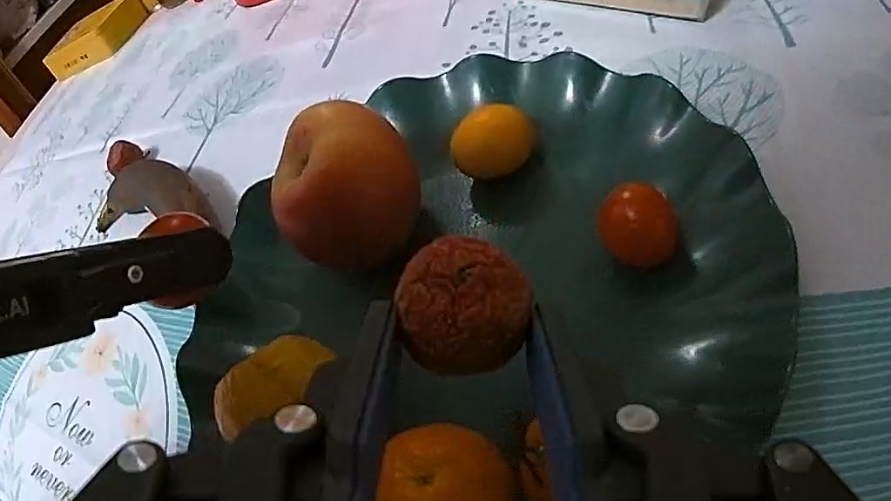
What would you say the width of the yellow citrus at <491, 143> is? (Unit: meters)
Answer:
Roughly 0.036 meters
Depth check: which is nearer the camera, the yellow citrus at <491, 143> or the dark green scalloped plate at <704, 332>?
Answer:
The dark green scalloped plate
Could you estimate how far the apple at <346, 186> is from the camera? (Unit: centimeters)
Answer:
Roughly 19.1 centimeters
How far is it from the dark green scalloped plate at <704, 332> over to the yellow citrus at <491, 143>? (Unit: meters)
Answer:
Roughly 0.113 meters
